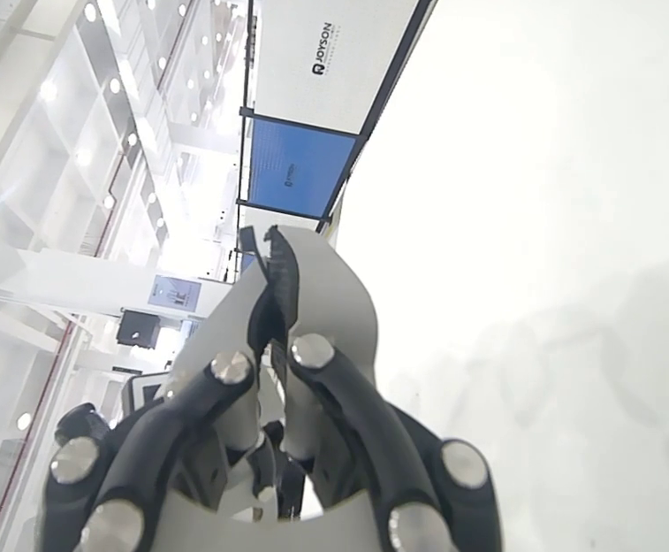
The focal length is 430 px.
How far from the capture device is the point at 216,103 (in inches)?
279.49

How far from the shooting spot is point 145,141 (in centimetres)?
675.9

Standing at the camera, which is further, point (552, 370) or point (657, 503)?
point (552, 370)

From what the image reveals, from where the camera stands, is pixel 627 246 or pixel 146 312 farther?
pixel 146 312

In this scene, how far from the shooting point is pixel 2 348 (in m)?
5.546

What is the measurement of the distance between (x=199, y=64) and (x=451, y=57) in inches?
321.77

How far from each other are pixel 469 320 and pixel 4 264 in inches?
255.59

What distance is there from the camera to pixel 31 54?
198.25 inches

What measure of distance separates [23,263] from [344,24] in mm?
5348

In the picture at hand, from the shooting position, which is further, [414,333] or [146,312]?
[146,312]

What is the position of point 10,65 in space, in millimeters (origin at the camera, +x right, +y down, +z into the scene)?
(-4594, -3009, 4922)

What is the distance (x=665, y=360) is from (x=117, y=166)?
8.162 metres

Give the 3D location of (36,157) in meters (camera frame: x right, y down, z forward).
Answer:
(-4.607, -1.843, 5.496)

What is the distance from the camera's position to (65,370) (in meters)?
6.218

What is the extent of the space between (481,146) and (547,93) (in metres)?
0.056

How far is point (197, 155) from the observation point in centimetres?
689.6

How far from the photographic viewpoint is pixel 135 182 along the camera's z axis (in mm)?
6760

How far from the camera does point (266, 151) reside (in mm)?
3361

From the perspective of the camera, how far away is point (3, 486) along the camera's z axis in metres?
5.781

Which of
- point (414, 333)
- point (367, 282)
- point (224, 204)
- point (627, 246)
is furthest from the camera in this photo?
point (224, 204)

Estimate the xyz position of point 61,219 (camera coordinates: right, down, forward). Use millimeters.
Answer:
(-4635, -966, 6141)

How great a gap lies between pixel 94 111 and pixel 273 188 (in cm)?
497.4

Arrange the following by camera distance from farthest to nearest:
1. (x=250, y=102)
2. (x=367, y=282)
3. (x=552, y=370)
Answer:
(x=250, y=102), (x=367, y=282), (x=552, y=370)
